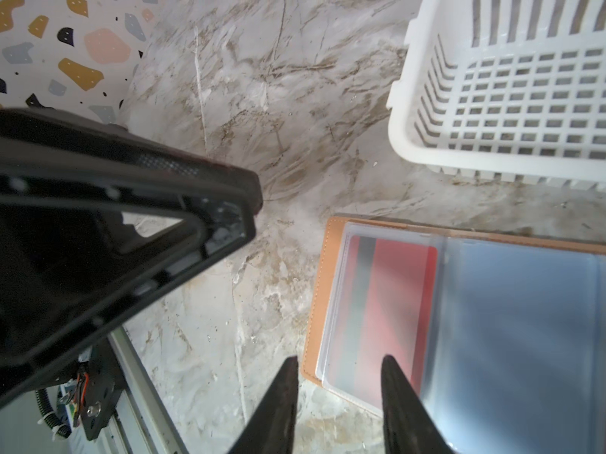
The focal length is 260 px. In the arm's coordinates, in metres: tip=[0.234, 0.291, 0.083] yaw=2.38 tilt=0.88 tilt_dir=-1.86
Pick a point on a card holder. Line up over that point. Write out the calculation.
Card holder: pixel (315, 299)
Where the gripper would land: (388, 350)
Offset right in the picture ~ -0.053 m
Offset up in the picture ~ 0.027 m
Picture right, in the arm's axes = (cos(yaw), sin(yaw)) = (cos(2.38), sin(2.38)) = (-0.724, 0.690)
Picture up, in the arm's axes = (-sin(yaw), cos(yaw)) = (-0.690, -0.724)
Move = offset right * picture right + offset up * picture up = -0.053 * (-0.724, 0.690) + 0.027 * (-0.690, -0.724) = (0.020, -0.056) m
Goal = tip + move = (0.234, 0.291) + (0.020, -0.056) = (0.254, 0.235) m
Distance to move = sqrt(0.020**2 + (-0.056)**2) = 0.059 m
Lined up to begin with (within 0.02 m)? 0.059 >= 0.02, so no
